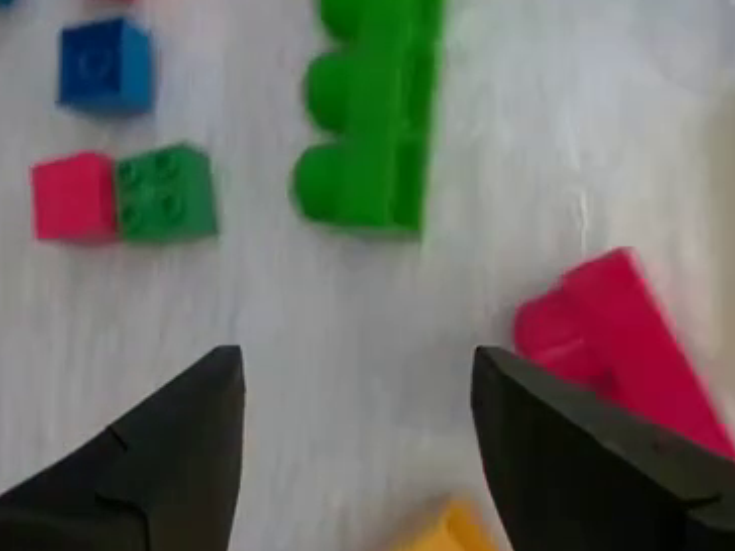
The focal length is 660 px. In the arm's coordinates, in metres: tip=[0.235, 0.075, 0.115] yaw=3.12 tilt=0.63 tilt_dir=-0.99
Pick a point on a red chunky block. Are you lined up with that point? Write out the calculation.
Red chunky block: pixel (626, 346)
Going straight down, the gripper lands at: (456, 375)
Error right in the picture ≈ 0.050 m
Error up in the picture ≈ 0.009 m
Picture right, in the arm's axes = (cos(yaw), sin(yaw)) = (cos(3.12), sin(3.12)) = (-1.000, 0.022)
Picture up, in the arm's axes = (-sin(yaw), cos(yaw)) = (-0.022, -1.000)
Move = error right · picture right + error up · picture up = 0.050 · (-1.000, 0.022) + 0.009 · (-0.022, -1.000) = (-0.050, -0.008) m
Goal = tip + move = (0.235, 0.075) + (-0.050, -0.008) = (0.185, 0.067) m
Length of the move = √((-0.050)² + (-0.008)²) = 0.051 m
Lined up (within 0.02 m)? 0.051 ≥ 0.02, so no
